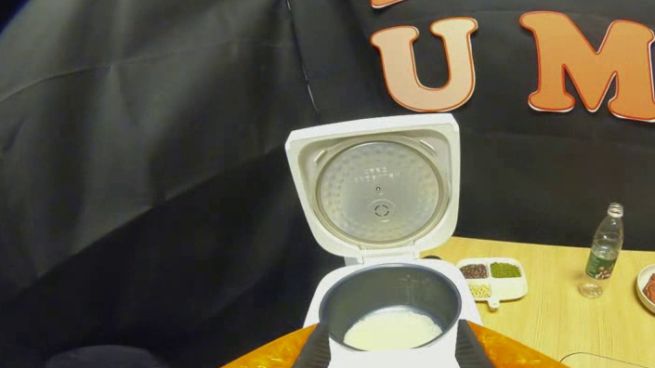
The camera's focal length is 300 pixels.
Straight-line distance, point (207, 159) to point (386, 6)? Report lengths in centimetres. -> That's roughly 73cm.
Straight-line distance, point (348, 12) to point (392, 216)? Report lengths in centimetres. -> That's roughly 86cm.
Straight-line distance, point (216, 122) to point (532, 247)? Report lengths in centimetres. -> That's roughly 93cm.
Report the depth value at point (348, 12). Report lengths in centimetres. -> Estimated at 89cm.
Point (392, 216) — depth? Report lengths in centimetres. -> The depth is 46cm.
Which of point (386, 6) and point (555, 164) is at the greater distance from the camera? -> It's point (386, 6).
